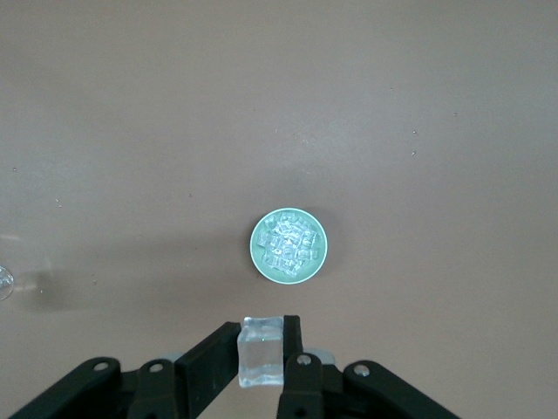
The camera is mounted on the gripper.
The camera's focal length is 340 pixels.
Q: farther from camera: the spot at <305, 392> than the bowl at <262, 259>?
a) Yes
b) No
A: b)
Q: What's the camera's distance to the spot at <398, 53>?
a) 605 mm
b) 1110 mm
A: a)
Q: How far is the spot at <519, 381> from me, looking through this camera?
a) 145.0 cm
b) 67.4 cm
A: b)
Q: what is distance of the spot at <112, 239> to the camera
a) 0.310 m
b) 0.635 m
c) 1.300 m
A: b)
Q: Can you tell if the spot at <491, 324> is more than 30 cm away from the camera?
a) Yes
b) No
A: a)
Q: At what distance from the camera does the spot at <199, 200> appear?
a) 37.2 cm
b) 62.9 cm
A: b)
